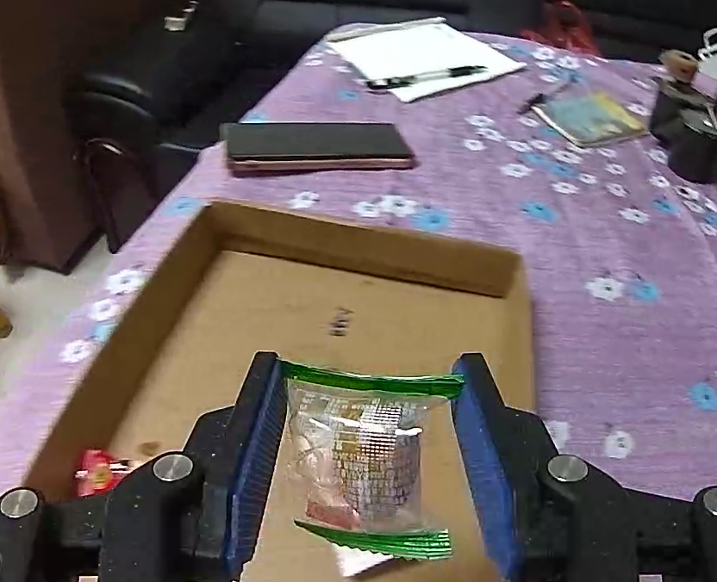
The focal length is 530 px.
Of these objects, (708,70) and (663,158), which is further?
(708,70)

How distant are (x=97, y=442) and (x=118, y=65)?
4.001ft

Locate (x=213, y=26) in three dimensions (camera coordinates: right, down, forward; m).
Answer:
(-0.438, -0.775, 1.388)

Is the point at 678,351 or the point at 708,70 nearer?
the point at 678,351

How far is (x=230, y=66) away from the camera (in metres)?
1.376

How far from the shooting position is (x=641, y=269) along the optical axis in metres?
0.348

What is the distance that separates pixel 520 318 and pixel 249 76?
135.4cm

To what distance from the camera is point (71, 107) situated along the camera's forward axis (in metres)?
1.179

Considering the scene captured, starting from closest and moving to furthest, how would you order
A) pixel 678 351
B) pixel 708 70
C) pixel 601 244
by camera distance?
pixel 678 351 → pixel 601 244 → pixel 708 70

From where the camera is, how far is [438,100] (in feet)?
1.736

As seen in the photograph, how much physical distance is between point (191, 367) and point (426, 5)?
53.24 inches

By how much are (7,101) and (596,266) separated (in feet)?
4.095

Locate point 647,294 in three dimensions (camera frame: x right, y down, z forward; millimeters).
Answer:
(201, 7, 331)

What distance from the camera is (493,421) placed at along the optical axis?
3.75 inches

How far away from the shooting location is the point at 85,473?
225mm

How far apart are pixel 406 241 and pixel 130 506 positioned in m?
0.263

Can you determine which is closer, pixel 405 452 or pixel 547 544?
pixel 547 544

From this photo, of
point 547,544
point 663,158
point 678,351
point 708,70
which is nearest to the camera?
point 547,544

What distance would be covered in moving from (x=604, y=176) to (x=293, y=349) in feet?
1.059

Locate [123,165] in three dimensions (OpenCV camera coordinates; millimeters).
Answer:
(-620, -316, 1268)

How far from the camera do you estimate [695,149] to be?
413 millimetres

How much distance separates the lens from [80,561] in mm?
68

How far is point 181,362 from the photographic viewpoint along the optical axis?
11.38 inches
